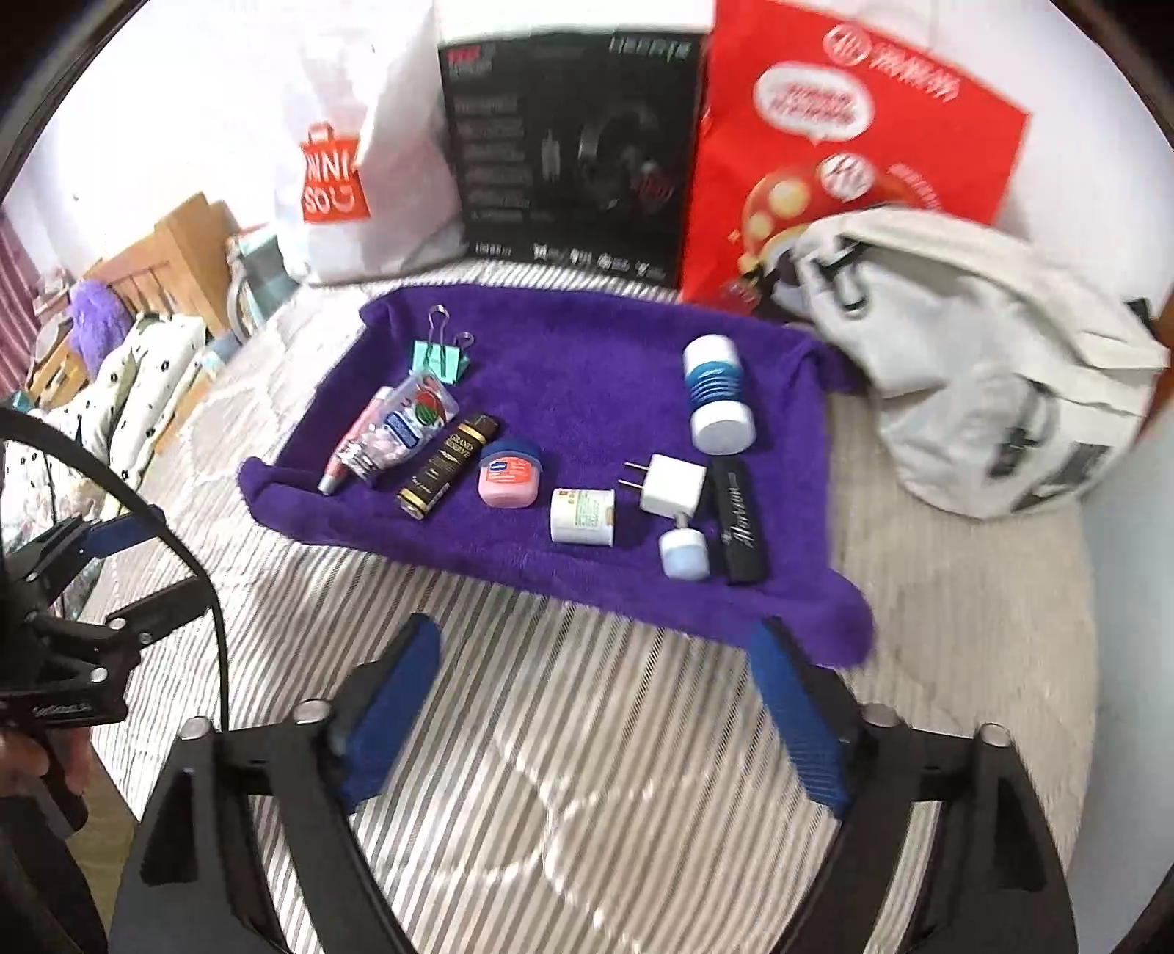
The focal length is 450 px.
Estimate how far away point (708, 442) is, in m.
0.261
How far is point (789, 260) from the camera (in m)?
0.278
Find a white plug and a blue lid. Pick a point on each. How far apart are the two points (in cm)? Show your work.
White plug: at (674, 485), depth ≈ 23.3 cm
Blue lid: at (515, 445), depth ≈ 25.5 cm
Gap across the image ≈ 9.0 cm
Depth gap = 25.5 − 23.3 = 2.2 cm
Straight-line distance = √(gap across the image² + depth gap²) = √(9.0² + 2.2²) = 9.3 cm
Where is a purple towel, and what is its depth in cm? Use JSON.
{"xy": [577, 372], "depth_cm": 31.0}
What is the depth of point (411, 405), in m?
0.259
